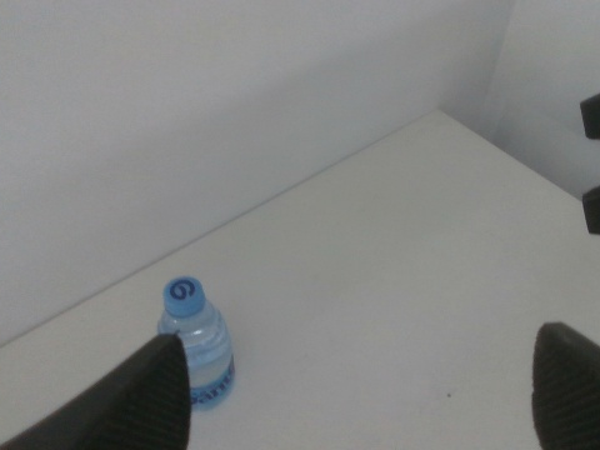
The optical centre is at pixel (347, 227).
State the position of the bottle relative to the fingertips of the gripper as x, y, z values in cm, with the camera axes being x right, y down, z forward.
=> (-13.2, 4.7, 35.3)
